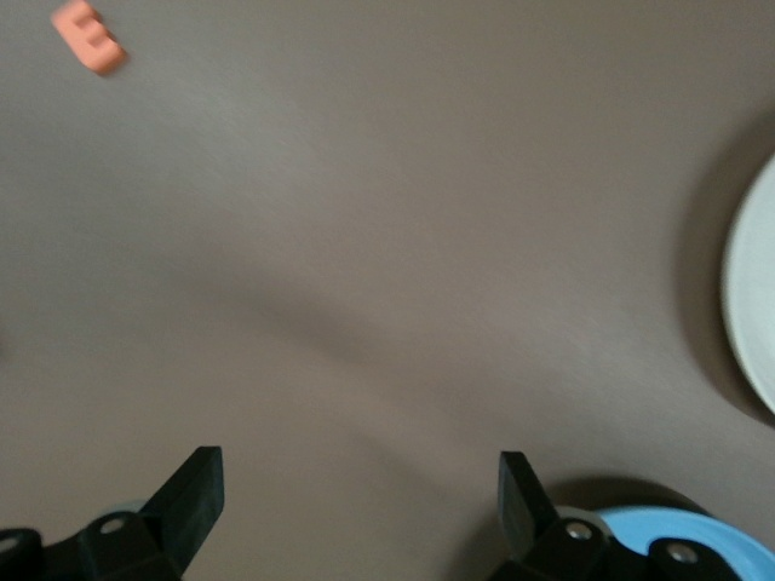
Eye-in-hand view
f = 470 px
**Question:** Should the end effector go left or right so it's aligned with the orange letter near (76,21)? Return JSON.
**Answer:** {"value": "left"}

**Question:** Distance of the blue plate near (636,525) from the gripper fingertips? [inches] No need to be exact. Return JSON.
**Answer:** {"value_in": 7}

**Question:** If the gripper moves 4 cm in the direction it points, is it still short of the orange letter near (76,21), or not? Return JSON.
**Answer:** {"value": true}

